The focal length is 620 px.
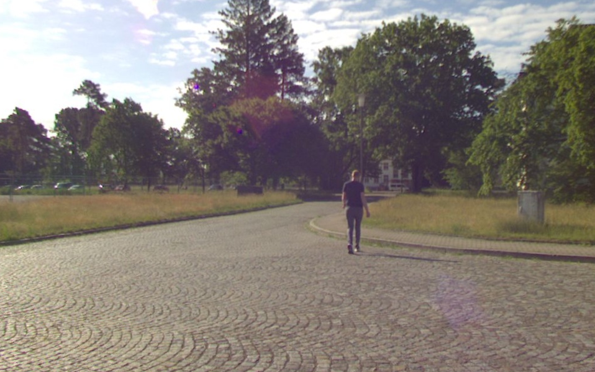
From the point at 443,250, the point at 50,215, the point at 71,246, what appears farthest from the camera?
the point at 50,215

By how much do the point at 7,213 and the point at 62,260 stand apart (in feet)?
37.2

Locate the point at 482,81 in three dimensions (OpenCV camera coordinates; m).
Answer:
(17.86, -9.80, 60.09)

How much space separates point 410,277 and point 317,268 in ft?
6.26

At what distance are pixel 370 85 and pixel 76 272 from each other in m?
48.7

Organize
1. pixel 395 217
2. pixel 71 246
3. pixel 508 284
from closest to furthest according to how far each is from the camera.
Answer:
pixel 508 284 < pixel 71 246 < pixel 395 217

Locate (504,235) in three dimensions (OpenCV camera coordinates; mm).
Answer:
(5372, 1246, 16343)

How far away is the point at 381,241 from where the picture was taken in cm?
1770

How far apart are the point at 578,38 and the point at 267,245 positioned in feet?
77.6

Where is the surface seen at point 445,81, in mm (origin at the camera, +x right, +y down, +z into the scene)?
(14717, -10144, 61830)

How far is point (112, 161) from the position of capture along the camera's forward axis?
76.1 meters

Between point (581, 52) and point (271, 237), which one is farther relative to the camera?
point (581, 52)

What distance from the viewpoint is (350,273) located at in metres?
10.8

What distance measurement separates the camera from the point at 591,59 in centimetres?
3047

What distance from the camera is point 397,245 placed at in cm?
1685

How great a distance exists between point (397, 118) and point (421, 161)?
5089 millimetres

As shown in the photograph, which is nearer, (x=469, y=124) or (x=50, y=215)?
(x=50, y=215)

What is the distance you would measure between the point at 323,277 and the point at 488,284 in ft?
8.70

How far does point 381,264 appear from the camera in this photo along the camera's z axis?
1258cm

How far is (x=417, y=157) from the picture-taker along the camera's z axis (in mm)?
62571

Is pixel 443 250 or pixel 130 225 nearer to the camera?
pixel 443 250

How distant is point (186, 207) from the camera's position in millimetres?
33823

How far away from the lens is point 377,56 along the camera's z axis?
60781 mm
